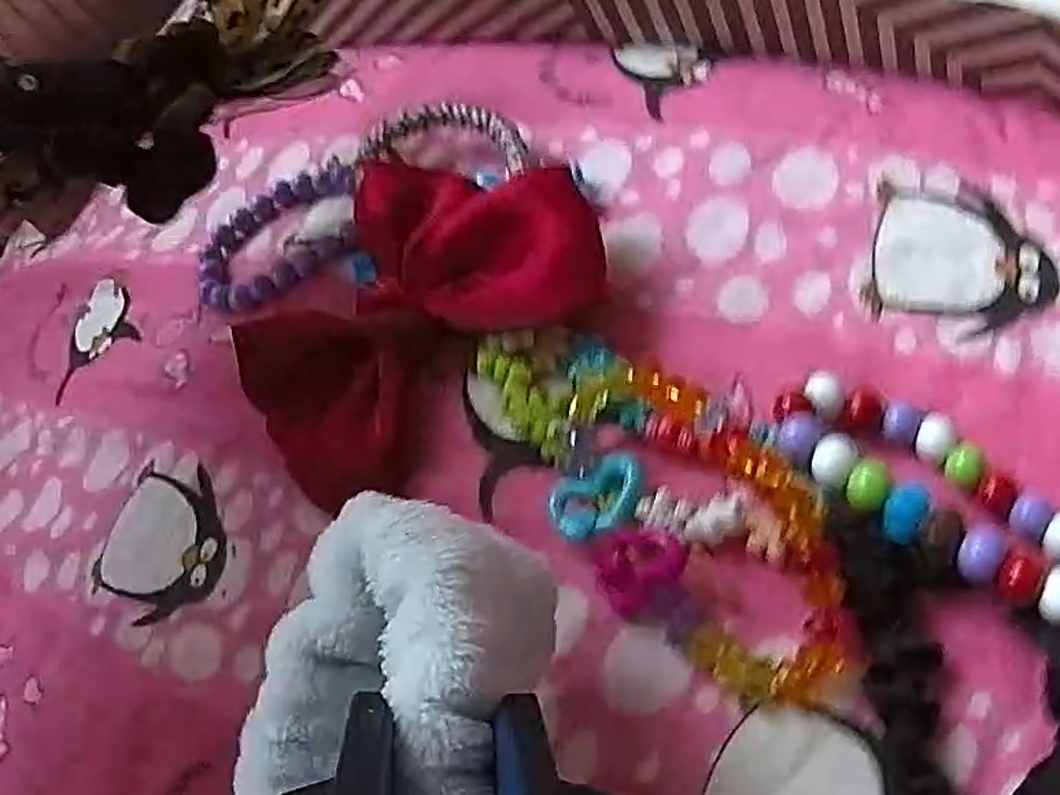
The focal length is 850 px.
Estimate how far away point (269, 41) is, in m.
0.235
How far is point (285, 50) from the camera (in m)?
0.237
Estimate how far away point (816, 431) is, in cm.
15.9
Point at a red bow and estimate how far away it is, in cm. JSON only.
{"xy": [512, 254], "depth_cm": 21.2}
